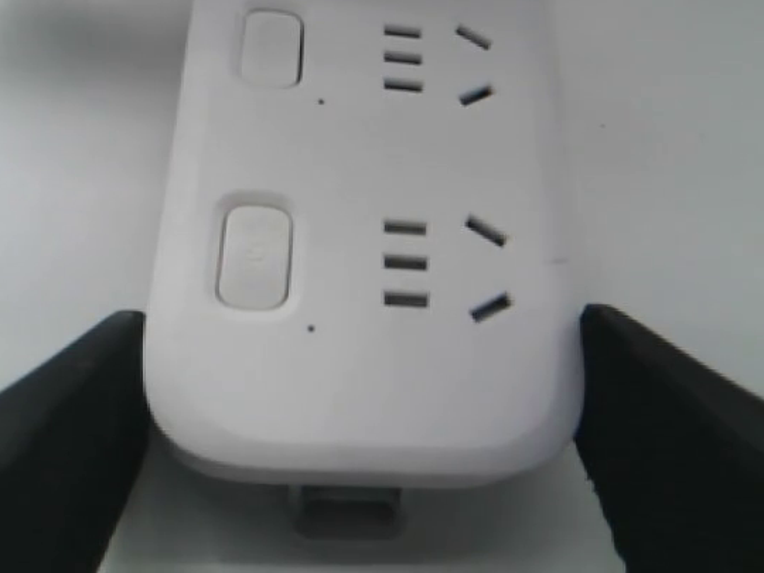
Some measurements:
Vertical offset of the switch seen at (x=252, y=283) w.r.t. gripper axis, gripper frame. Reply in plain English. Jog 24 mm up.
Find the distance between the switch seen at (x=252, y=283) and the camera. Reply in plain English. That's 103 mm.
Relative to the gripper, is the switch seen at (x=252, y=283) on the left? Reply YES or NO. YES.
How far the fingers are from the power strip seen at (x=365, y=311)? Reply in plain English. Distance is 23 mm.
